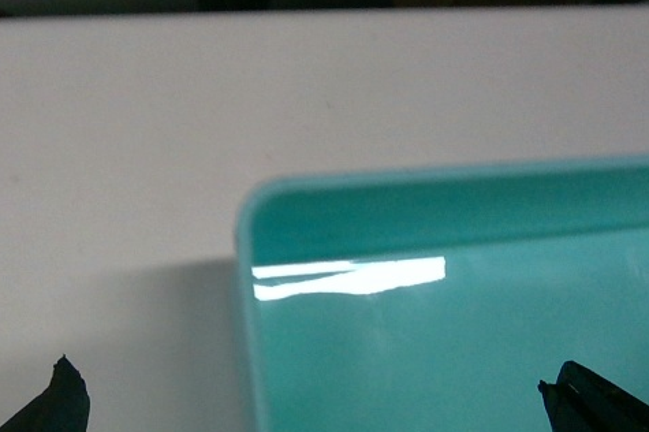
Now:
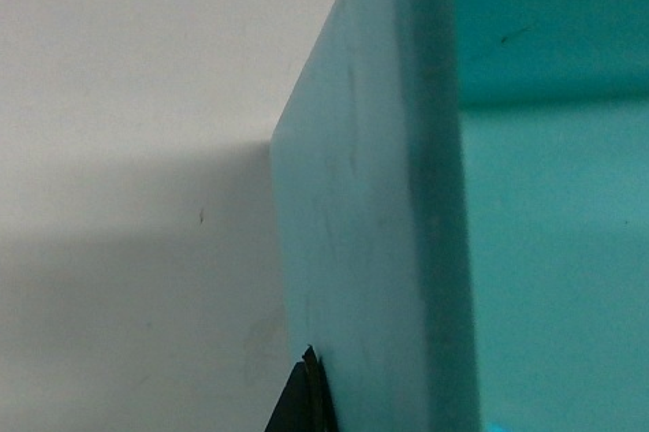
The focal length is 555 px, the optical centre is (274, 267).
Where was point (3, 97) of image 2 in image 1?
out of view
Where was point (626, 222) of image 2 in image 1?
[449, 373]
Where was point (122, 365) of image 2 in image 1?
out of view
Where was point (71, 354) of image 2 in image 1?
out of view
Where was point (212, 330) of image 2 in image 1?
out of view
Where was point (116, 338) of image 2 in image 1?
out of view
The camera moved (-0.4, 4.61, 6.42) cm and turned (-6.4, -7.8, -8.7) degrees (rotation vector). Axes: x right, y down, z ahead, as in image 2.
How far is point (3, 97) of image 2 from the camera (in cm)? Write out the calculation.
Same point in image 1: out of view, so can't triangulate
Depth by eye: about 15.8 cm
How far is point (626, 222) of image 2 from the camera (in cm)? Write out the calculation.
Same point in image 1: (449, 373)
Lens distortion: small
Corrected for the turn = (449, 373) rotated by (6.4, 7.8, 8.7) degrees = (518, 346)
Shift in y = 346 - 222 = 124 px
Pixels from centre = 346 - 267 = 79 px
Depth = (focal length * move down - pixels from centre * move ahead) / shift = (555 * 4.61 - 79 * 6.42) / 124 = (2558.55 - 507.18) / 124 = 2051.37 / 124 = 16.5 cm
